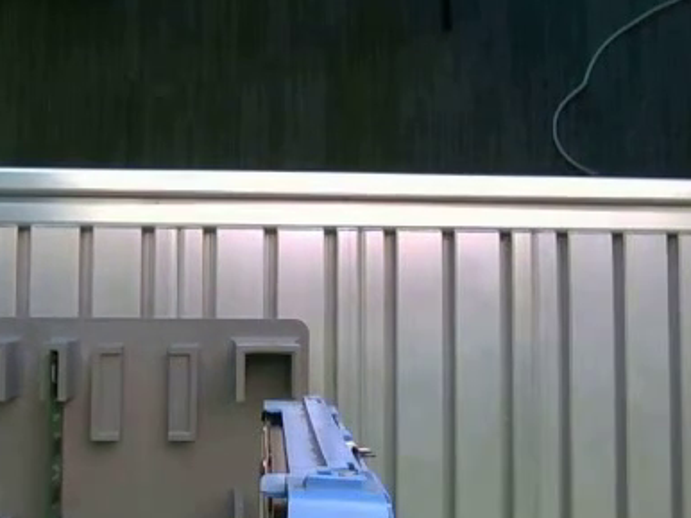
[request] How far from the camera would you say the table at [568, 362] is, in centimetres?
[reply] 49.3 cm
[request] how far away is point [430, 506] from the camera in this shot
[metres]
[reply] 0.473 m
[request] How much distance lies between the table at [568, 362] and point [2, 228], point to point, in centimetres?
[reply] 38.5 cm
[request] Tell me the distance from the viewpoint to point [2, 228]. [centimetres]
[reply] 43.5 cm
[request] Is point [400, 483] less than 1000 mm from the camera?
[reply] Yes
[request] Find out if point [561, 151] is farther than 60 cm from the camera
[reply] Yes
